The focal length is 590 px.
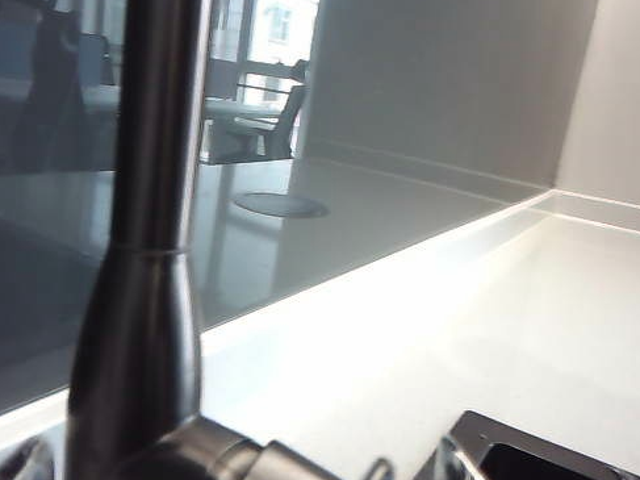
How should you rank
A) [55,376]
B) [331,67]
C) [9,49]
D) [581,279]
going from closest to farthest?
[9,49] → [55,376] → [331,67] → [581,279]

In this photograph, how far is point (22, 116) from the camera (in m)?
0.218

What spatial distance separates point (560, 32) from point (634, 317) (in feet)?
1.678

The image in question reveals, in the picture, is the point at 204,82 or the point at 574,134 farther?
the point at 574,134

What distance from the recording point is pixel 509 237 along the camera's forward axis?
0.936 metres

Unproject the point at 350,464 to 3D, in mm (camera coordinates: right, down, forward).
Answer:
(16, 120, 323)

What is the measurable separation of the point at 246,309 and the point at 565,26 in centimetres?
84.4

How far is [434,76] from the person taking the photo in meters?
0.570

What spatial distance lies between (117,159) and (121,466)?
8.9 cm

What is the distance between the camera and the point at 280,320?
15.17 inches

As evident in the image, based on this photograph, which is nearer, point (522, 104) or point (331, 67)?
point (331, 67)

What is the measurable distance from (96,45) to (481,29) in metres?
0.509

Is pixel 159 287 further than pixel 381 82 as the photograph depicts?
No

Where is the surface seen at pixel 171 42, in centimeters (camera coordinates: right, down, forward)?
(-4.1, -5.4, 16.1)

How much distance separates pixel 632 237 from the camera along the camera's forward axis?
1157 mm

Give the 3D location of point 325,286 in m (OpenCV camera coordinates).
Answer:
(0.004, 0.035, 0.451)

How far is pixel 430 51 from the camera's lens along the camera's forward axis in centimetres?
54.5

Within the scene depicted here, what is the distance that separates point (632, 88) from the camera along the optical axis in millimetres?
1162

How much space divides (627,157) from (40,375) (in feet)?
3.922

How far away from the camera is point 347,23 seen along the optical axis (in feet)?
1.347

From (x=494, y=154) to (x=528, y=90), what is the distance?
14.6 centimetres

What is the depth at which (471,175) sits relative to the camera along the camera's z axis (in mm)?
743

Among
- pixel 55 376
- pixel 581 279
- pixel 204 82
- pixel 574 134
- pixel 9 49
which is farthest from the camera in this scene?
pixel 574 134
